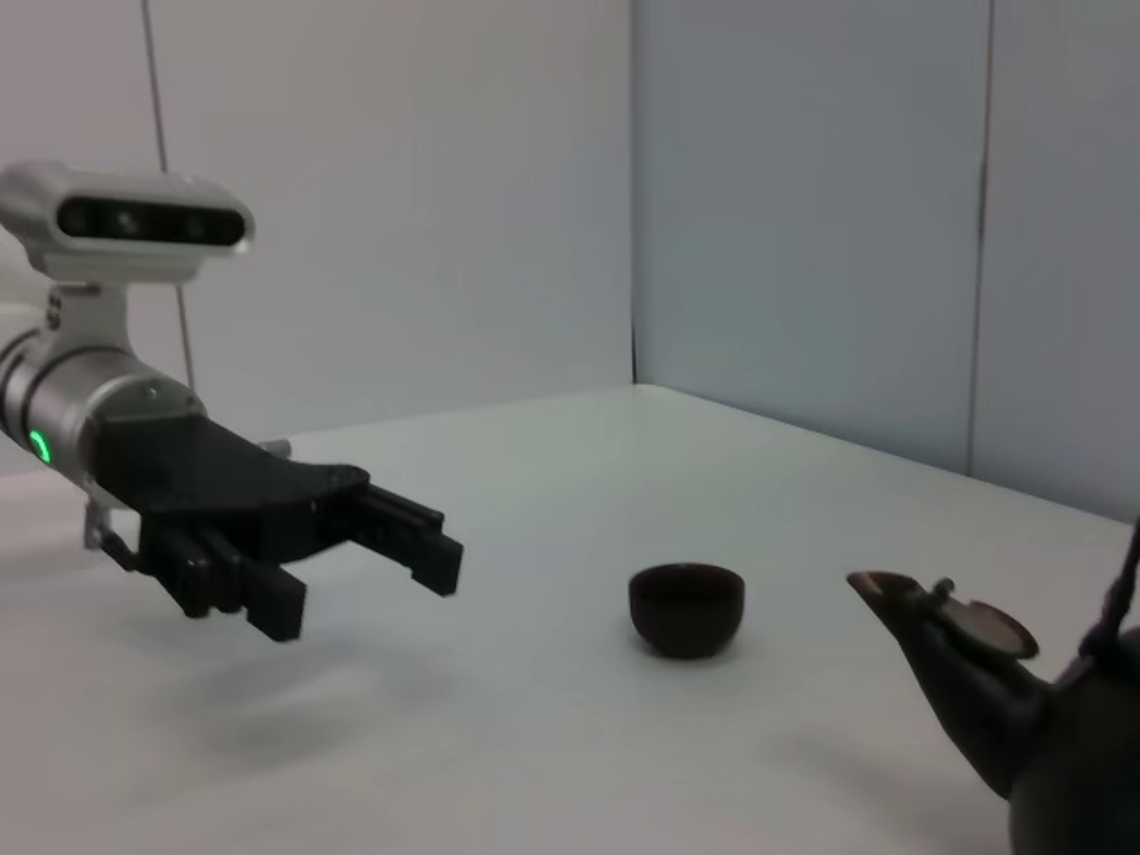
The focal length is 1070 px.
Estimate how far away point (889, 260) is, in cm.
74.7
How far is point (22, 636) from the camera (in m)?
0.501
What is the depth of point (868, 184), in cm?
75.2
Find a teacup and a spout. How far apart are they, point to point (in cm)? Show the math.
Teacup: pixel (688, 608), depth: about 44.5 cm
Spout: pixel (944, 645), depth: about 29.6 cm
Difference in the image plane: about 5.7 cm
Depth difference = 44.5 - 29.6 = 14.9 cm
Total distance = sqrt(difference in the image plane^2 + depth difference^2) = sqrt(5.7^2 + 14.9^2) = 16.0 cm
